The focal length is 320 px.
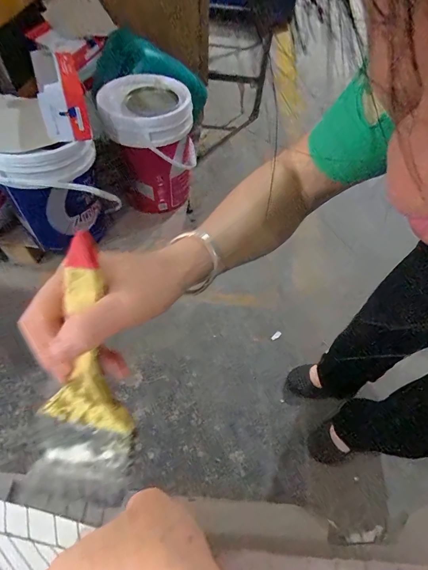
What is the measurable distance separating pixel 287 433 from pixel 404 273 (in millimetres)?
585

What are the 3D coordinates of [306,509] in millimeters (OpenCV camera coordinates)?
(245, 594, 839)

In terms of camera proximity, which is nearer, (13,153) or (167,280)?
(167,280)

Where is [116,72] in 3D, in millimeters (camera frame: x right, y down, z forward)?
(-399, -873, 1301)

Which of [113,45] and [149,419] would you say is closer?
[149,419]

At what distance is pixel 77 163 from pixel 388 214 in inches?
40.73

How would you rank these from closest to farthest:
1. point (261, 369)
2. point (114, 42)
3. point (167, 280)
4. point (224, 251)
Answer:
point (167, 280) → point (224, 251) → point (261, 369) → point (114, 42)

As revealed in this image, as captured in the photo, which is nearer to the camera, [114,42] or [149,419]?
[149,419]

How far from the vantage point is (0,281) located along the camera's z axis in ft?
3.92

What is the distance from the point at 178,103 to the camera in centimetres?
99.7

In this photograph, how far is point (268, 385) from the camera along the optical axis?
1065 mm

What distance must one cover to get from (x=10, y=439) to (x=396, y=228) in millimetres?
1414

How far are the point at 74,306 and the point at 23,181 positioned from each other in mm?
808

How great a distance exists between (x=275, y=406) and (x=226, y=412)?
0.16 metres

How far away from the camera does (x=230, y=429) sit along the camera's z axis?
971 mm

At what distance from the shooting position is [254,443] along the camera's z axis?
0.94 meters

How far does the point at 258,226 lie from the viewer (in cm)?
31.4

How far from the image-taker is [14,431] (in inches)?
36.32

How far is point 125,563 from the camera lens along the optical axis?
12.9 cm

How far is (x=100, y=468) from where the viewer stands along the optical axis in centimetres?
22.9

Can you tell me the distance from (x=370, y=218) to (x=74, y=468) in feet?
3.90

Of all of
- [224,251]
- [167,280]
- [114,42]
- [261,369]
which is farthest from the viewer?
[114,42]

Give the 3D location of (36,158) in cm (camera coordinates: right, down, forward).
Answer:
(-46.0, -32.8, 82.3)
